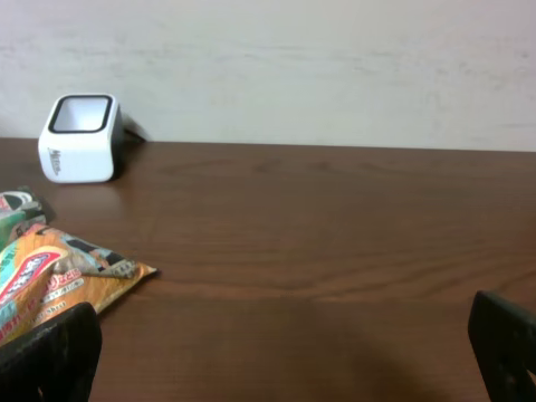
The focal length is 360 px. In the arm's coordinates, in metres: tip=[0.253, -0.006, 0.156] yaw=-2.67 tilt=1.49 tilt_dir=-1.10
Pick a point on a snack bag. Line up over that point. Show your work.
Snack bag: at (50, 273)
Where the gripper would land: below the picture
Gap right in the picture ≈ -0.173 m
Gap up in the picture ≈ 0.149 m
Picture right, in the arm's axes = (cos(yaw), sin(yaw)) = (cos(-2.67), sin(-2.67)) = (-0.891, -0.454)
Picture up, in the arm's axes = (-sin(yaw), cos(yaw)) = (0.454, -0.891)
Move = gap right × picture right + gap up × picture up = -0.173 × (-0.891, -0.454) + 0.149 × (0.454, -0.891) = (0.222, -0.054) m
Target = tip + move = (0.253, -0.006) + (0.222, -0.054) = (0.475, -0.060) m
Length of the move = √(0.222² + (-0.054)²) = 0.228 m
Lined up before moving (within 0.02 m)? 0.228 ≥ 0.02, so no
